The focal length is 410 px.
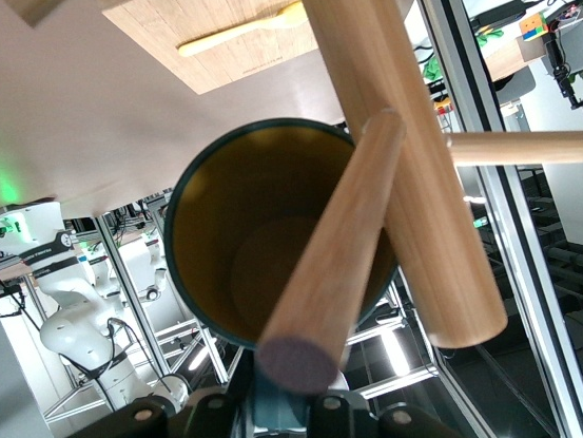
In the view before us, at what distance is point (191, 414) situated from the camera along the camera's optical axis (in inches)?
4.43

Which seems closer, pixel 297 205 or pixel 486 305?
pixel 486 305

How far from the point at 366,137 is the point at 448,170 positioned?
31 mm

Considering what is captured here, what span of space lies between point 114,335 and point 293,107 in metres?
0.804

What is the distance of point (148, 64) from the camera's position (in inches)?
21.73

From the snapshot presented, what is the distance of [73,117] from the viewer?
24.88 inches

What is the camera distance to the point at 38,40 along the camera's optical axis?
1.355ft

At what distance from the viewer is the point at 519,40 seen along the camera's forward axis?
1.394 meters

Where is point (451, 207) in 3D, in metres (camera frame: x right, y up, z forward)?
(0.043, 0.003, 0.108)

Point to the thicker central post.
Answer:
(405, 164)

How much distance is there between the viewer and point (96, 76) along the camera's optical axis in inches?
20.81

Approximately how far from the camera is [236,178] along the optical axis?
161mm

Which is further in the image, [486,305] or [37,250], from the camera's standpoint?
[37,250]

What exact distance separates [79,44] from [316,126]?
0.411 meters

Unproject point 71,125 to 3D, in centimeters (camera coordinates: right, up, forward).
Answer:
(-34.5, 14.7, 65.7)

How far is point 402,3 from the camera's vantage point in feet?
2.200

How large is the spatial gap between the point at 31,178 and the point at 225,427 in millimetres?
935

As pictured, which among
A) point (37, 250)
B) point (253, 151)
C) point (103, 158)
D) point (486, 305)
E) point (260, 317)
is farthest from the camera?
point (37, 250)
